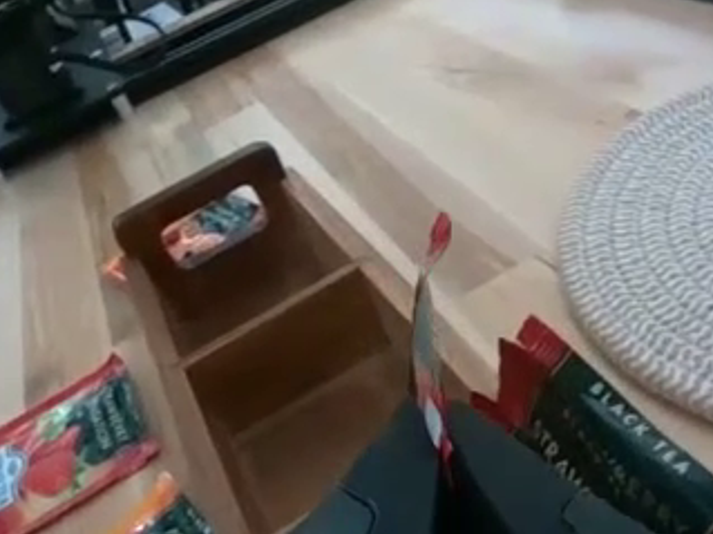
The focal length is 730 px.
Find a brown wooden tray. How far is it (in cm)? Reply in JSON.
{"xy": [280, 322], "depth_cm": 23.0}
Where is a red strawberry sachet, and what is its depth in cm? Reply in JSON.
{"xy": [77, 445], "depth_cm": 27.9}
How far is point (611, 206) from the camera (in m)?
0.280
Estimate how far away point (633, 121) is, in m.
0.314
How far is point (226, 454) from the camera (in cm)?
21.5
